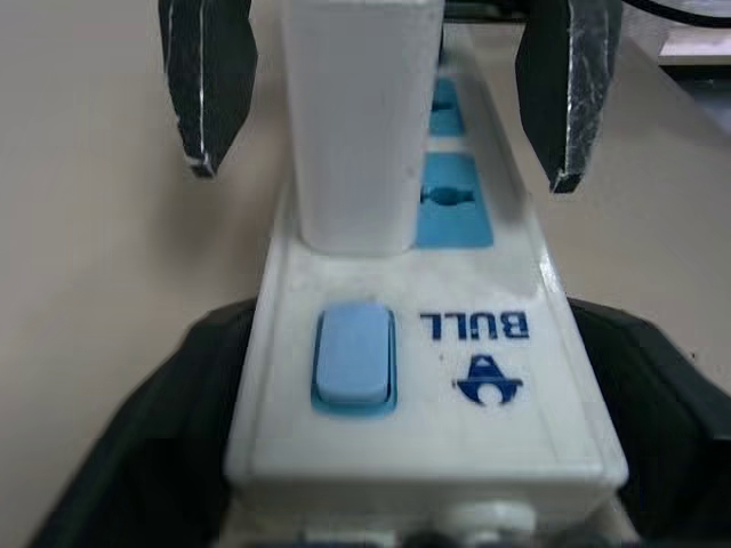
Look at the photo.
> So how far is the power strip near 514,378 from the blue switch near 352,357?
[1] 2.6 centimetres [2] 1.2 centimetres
[1]
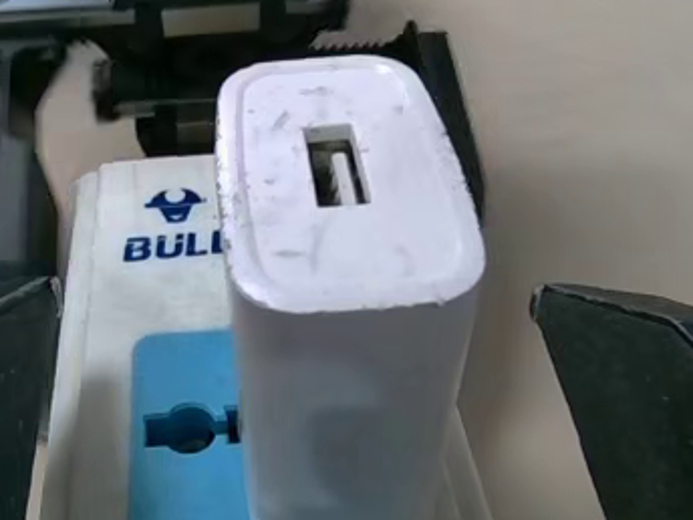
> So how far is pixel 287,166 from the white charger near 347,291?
1.7 centimetres
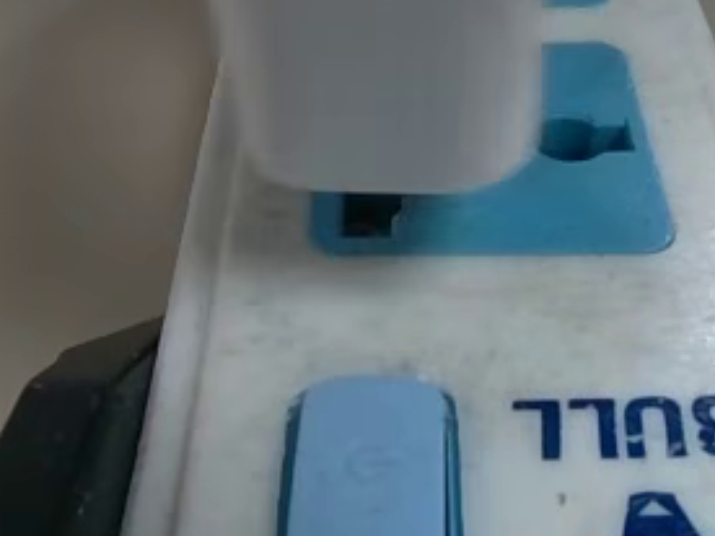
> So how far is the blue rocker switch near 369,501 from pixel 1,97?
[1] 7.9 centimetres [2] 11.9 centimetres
[2]
